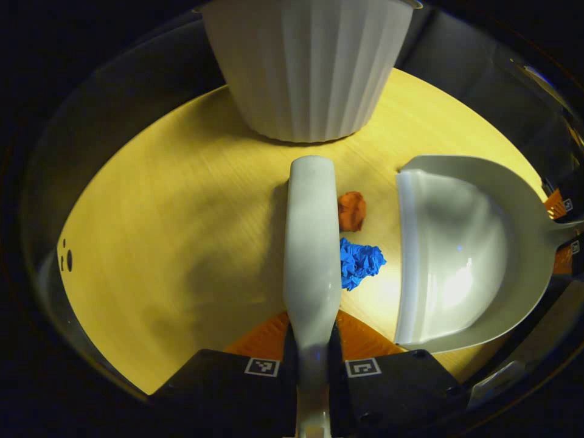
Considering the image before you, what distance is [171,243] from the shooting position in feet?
0.646

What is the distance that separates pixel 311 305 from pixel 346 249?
0.067 meters

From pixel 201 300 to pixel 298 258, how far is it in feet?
0.455

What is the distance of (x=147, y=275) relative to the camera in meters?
0.188

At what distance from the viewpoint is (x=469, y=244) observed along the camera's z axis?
0.150 metres

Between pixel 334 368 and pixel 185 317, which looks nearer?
pixel 334 368

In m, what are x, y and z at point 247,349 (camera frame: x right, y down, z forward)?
(-0.026, 0.079, 0.081)

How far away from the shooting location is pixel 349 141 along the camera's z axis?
208mm

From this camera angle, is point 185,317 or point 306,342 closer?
point 306,342

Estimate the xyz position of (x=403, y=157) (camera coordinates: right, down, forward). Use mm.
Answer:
(133, -87, 197)

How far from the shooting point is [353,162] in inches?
7.86

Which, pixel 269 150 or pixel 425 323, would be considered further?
pixel 269 150

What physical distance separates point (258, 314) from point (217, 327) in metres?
0.053

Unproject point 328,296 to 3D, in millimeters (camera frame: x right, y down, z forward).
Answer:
(20, 49, 99)

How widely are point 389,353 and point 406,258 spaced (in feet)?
0.394

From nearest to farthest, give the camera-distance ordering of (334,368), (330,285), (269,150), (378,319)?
(334,368), (330,285), (378,319), (269,150)

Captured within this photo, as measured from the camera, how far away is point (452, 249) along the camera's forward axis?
6.07 inches

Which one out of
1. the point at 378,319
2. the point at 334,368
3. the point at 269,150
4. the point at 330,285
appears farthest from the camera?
the point at 269,150

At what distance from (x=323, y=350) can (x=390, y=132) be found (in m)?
0.275

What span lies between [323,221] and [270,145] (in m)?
0.147

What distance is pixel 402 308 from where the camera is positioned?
0.492ft

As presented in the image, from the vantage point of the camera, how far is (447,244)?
0.157 m

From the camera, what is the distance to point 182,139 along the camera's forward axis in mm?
239
